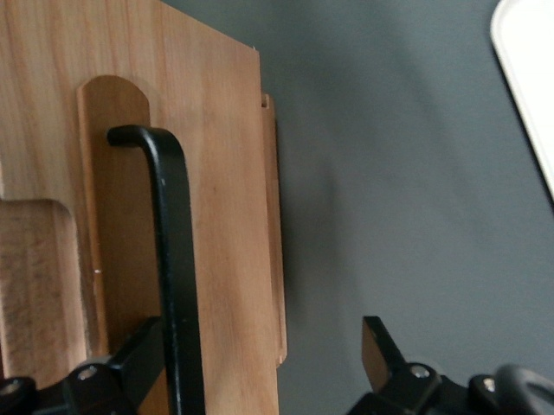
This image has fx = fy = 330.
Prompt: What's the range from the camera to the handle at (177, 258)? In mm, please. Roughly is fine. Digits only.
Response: 116

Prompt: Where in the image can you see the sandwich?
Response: not in frame

